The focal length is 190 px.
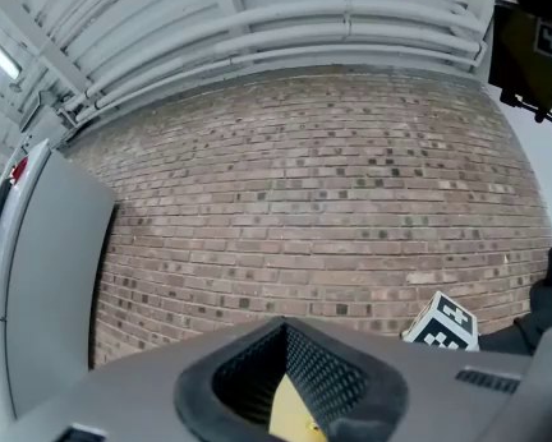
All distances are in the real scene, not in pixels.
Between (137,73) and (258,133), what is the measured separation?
1.436m

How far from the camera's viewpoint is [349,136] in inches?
36.06

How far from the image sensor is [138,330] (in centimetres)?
77.9

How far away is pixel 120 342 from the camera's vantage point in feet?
2.535

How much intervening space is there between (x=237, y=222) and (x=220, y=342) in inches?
31.60

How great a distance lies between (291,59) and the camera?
1.244m

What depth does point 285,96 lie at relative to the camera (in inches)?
44.24

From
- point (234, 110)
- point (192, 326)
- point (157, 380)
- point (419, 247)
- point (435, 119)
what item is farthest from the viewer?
point (234, 110)

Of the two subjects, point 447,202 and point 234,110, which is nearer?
point 447,202

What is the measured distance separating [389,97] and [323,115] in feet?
1.490

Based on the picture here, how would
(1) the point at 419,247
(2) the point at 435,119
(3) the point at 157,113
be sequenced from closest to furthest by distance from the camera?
(1) the point at 419,247, (2) the point at 435,119, (3) the point at 157,113

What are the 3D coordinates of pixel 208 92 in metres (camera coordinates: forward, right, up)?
(1.337, -0.533, 1.017)

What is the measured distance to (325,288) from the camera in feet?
2.279

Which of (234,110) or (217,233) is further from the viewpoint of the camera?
(234,110)

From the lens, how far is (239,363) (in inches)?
2.72

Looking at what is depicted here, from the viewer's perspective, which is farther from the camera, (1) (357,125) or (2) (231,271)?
(1) (357,125)

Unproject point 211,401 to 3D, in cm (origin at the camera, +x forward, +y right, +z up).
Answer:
(4.3, -2.0, -5.3)

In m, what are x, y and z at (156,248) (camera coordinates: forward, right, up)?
(0.916, -0.624, -0.140)

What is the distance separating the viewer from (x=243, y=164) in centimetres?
98.0

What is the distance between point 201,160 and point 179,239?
0.472 metres

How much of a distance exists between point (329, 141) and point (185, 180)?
80.3cm

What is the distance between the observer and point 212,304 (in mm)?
758

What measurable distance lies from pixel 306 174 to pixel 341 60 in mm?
1101
